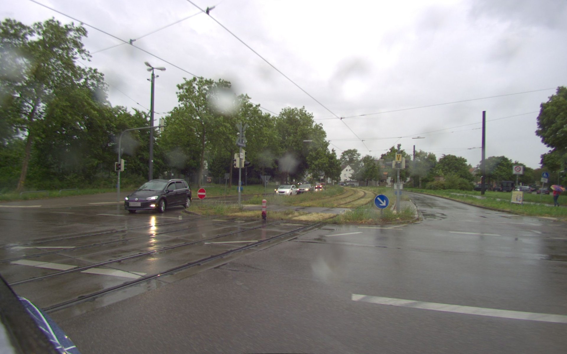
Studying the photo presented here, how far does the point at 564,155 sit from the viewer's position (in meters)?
28.7

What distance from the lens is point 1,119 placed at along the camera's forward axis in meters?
21.5

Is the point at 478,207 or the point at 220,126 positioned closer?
the point at 478,207

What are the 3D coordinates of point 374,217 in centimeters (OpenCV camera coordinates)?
(405, 171, 1249)

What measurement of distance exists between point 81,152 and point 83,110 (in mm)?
9511

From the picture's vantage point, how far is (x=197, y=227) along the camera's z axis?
1623cm

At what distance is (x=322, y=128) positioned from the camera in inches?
2241

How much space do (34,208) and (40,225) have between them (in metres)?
9.94

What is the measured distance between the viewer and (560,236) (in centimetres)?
971

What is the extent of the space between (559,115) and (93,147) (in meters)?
46.5

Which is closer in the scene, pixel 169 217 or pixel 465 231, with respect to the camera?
pixel 465 231

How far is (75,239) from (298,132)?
4798 cm

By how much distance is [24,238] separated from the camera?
309 inches

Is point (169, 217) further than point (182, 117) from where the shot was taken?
No

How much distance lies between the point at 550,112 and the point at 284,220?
1305 inches

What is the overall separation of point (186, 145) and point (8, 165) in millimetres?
19630

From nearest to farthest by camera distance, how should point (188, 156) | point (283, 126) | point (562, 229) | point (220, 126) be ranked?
point (562, 229) < point (220, 126) < point (188, 156) < point (283, 126)

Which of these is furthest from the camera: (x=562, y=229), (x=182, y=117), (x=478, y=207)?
(x=182, y=117)

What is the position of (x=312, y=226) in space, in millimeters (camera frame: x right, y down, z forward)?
(1248, 1840, 11113)

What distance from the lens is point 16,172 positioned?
98.6 ft

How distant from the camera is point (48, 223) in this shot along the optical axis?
35.4 feet

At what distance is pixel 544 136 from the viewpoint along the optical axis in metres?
30.7

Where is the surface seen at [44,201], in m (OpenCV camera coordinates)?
(-16.91, 1.82, 21.20)
